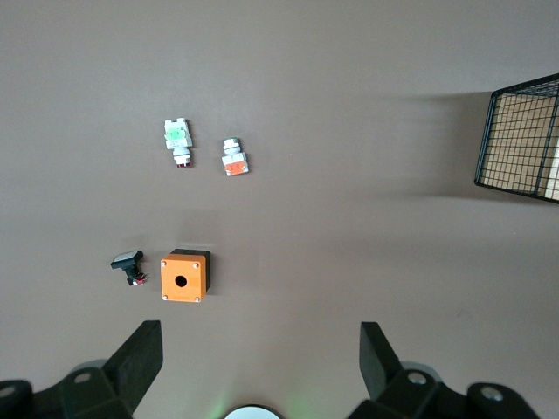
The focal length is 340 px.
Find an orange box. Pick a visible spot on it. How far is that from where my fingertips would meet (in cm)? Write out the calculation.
Where the fingertips would meet: pixel (260, 341), depth ≈ 16.4 cm
Orange box: pixel (185, 268), depth ≈ 59.2 cm
Ahead = object depth - fingertip depth = 59.2 - 16.4 = 42.8 cm
Right of the fingertips ≈ -15.9 cm
Down from the fingertips ≈ 3.4 cm
Straight-line distance = √(ahead² + right² + down²) = √(42.8² + (-15.9)² + 3.4²) = 45.8 cm
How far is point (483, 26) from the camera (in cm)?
54.3
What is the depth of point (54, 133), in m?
0.616
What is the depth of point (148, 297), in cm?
67.2
